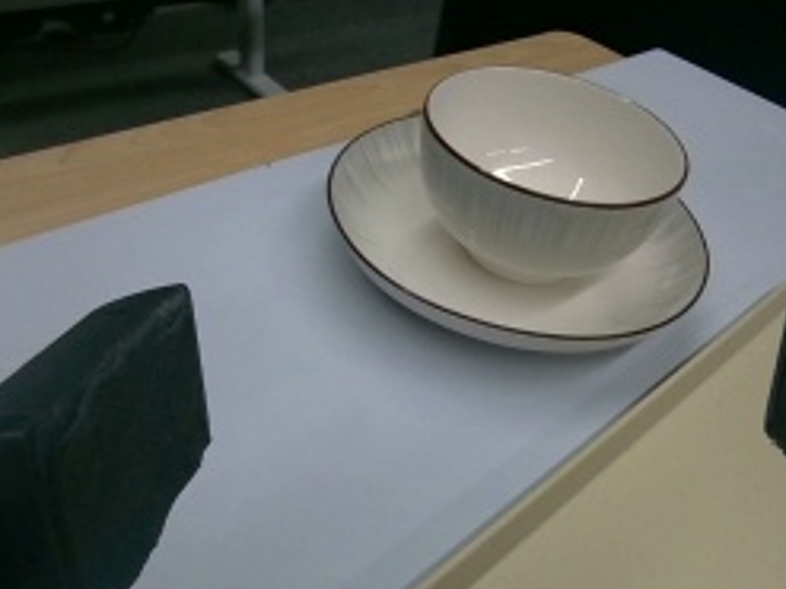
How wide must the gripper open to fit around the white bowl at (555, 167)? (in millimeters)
Approximately 111 millimeters
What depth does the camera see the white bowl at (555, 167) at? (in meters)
Approximately 0.343 meters
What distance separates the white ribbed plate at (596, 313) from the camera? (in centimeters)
Approximately 31.8 centimeters
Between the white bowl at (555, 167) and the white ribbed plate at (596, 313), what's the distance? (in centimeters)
Approximately 7.9 centimeters
